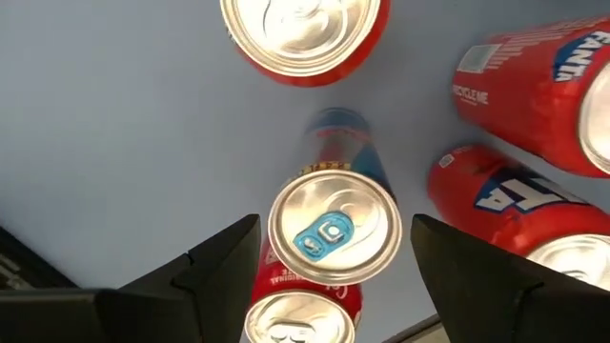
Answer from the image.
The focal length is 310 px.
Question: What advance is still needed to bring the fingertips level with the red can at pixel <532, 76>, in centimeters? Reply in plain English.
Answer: The forward distance from the fingertips along the gripper's pointing direction to the red can at pixel <532, 76> is 4.7 cm.

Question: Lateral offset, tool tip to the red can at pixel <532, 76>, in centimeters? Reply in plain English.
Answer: The lateral move that lines the hand up with the red can at pixel <532, 76> is 9.0 cm to the right.

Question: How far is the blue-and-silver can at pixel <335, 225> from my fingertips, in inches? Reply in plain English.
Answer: From the fingertips, the distance to the blue-and-silver can at pixel <335, 225> comes to 0.4 in.

